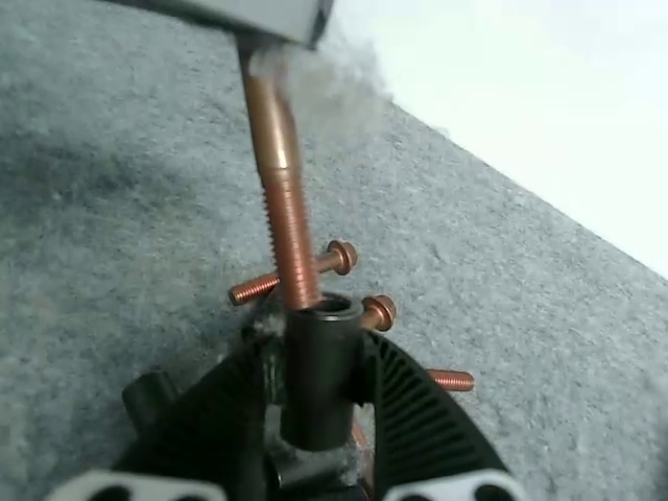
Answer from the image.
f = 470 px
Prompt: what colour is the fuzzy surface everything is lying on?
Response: grey

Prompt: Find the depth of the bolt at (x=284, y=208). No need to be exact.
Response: 5 inches.

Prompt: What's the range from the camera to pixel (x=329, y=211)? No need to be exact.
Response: 12 inches.

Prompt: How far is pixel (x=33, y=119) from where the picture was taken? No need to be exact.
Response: 11 inches.

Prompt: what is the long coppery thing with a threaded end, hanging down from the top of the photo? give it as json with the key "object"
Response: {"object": "bolt"}

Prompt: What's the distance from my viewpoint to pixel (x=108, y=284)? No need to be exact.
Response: 8 inches.

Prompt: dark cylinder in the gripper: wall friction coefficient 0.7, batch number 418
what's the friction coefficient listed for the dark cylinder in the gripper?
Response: 0.7

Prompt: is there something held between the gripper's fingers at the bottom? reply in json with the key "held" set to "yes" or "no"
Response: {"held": "yes"}

